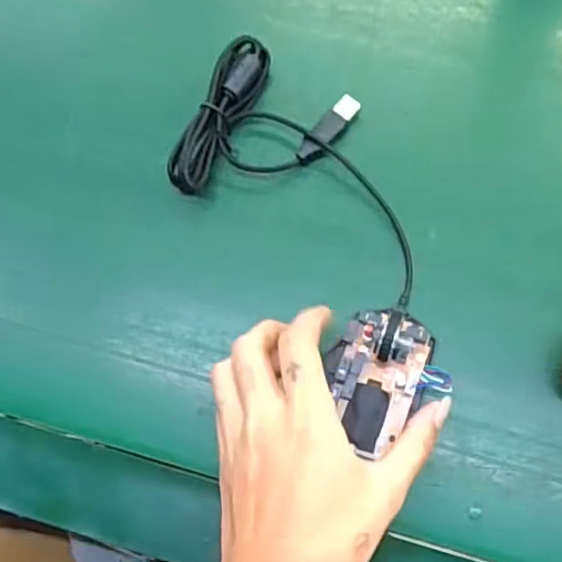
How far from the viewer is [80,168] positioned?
403 millimetres

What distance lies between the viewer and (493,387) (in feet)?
1.14

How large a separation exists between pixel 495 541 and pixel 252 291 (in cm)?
20.0

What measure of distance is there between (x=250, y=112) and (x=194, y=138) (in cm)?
3.9

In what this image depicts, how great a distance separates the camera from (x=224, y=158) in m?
0.39

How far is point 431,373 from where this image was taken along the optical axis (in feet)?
1.11

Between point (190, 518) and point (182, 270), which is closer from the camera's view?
point (190, 518)

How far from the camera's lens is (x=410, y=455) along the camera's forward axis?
28.5 cm

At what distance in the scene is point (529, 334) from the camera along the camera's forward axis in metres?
0.36

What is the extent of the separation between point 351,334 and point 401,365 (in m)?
0.03

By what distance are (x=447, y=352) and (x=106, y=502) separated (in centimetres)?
21.5

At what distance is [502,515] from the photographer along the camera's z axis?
1.023ft

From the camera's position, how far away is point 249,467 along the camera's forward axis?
0.27 metres

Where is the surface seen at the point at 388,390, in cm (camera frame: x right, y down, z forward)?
(6.0, 6.1, 33.4)

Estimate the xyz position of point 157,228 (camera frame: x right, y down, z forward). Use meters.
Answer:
(-0.070, -0.026, 0.389)

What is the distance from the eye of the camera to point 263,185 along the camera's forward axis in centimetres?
39.4

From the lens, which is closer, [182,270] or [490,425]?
[490,425]

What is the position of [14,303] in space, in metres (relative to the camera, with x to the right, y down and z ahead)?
(-0.156, 0.018, 0.389)

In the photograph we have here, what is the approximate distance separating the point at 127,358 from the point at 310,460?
150 mm

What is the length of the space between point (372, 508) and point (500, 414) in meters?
0.11
